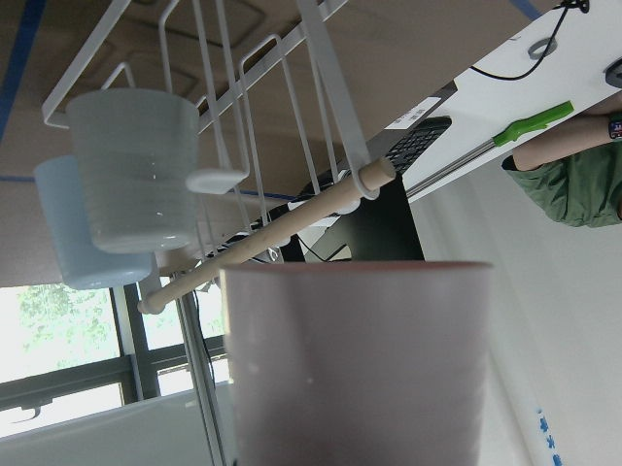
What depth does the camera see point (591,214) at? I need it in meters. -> Approximately 1.272 m.
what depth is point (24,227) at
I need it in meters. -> Approximately 0.556 m.
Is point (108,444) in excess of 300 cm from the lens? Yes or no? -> No.
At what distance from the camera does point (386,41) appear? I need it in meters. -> Approximately 0.408 m.
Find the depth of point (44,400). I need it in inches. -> Approximately 75.7 in.
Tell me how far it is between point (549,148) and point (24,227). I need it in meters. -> Approximately 1.151 m.
